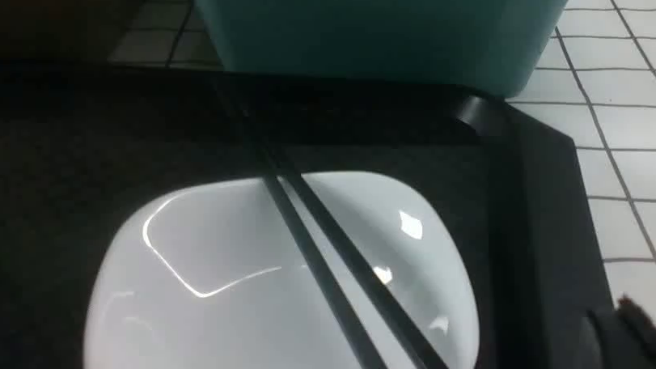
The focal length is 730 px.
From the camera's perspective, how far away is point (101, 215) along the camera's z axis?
13.50 inches

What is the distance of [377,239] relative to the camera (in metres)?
0.288

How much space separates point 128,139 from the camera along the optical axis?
0.386m

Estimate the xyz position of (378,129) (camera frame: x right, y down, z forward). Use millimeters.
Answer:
(27, -29, 389)

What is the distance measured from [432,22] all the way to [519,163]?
0.304ft

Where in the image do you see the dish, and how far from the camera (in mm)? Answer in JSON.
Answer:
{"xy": [221, 317], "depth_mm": 287}

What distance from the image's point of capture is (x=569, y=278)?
0.270 m

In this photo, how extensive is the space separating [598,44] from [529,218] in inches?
8.45

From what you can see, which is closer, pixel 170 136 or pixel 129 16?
pixel 170 136

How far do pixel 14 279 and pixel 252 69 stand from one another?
16.6cm

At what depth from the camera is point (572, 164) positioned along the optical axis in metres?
0.323

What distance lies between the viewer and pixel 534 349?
0.832 feet

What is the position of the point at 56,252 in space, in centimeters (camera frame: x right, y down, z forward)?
(-11.3, 2.9, 32.5)

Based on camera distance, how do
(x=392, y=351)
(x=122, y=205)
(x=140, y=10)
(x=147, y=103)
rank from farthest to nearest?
(x=140, y=10)
(x=147, y=103)
(x=122, y=205)
(x=392, y=351)

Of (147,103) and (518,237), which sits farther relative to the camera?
(147,103)

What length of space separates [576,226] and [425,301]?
0.245ft

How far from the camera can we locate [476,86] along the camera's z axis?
0.412m

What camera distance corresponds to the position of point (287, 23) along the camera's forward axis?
0.381 meters
